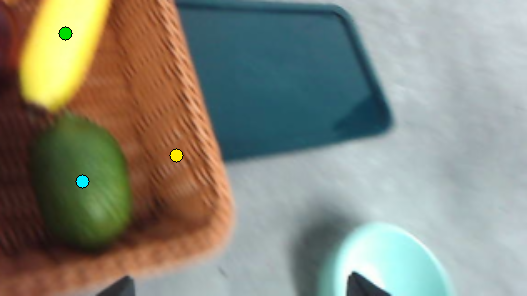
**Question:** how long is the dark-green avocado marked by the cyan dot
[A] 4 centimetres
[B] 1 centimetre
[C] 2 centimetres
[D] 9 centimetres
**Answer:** D

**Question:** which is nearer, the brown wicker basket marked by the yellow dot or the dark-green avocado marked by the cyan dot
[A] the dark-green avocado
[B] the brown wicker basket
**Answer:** A

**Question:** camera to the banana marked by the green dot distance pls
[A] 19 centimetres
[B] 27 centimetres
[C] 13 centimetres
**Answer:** B

